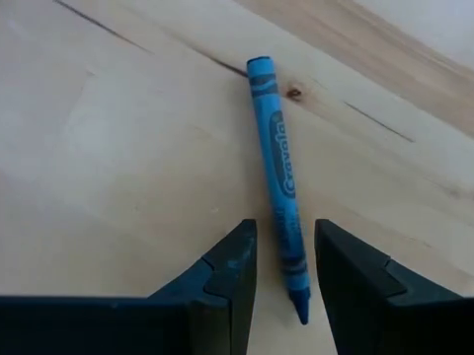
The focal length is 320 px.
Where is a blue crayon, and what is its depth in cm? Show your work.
Pixel: (278, 187)
Opposite edges: (258, 58), (305, 324)
Span in the image = √((305 − 258)² + (324 − 58)²) = 270 px
True span ≈ 9.2 cm
Distance = focal length × true span ÷ span in the image = 320 × 9.2 ÷ 270 = 10.9 cm
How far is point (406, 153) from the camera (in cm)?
11.2
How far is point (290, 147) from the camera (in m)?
0.11
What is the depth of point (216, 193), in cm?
11.0
